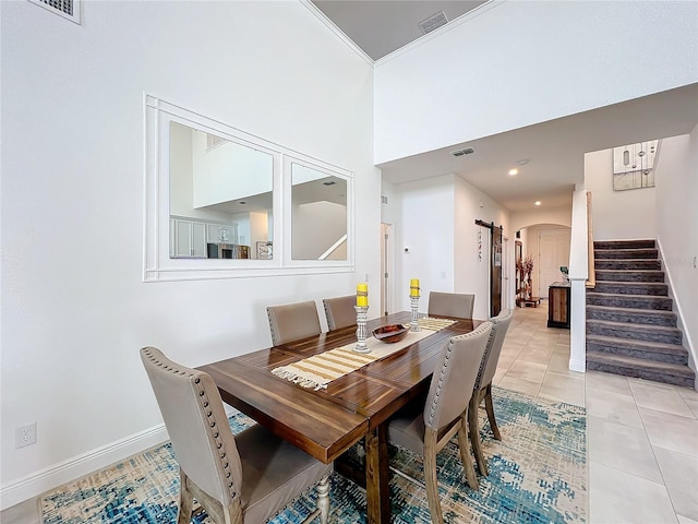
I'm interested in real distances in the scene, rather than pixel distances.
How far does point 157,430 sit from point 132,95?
8.06 ft

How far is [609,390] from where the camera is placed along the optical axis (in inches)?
124

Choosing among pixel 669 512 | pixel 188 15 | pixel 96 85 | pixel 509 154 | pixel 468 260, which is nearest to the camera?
pixel 669 512

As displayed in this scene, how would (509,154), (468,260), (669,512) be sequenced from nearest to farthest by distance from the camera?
(669,512), (509,154), (468,260)

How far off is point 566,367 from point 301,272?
3619 millimetres

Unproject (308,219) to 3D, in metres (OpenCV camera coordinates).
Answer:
(-0.48, -0.50, 3.45)

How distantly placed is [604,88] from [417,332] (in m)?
2.82

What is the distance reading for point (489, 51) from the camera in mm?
3273

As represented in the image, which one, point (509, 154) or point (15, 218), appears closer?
point (15, 218)

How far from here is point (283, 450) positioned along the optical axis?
133 centimetres

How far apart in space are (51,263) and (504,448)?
10.6 feet

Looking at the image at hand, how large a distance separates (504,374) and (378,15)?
15.2ft

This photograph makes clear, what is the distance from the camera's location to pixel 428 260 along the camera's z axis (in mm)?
5344

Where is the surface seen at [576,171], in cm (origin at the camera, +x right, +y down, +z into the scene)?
(360, -143, 463)

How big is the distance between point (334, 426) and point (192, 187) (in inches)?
85.5

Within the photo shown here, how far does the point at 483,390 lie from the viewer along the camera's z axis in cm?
211

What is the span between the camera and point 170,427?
1.12m

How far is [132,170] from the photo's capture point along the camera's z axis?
2.07 metres

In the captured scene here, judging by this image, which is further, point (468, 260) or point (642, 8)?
point (468, 260)

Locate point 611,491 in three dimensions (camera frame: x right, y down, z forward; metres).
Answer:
(1.55, 1.36, 1.73)

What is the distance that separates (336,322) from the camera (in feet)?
8.87

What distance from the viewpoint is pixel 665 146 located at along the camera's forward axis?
444 cm

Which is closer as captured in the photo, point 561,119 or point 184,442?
point 184,442
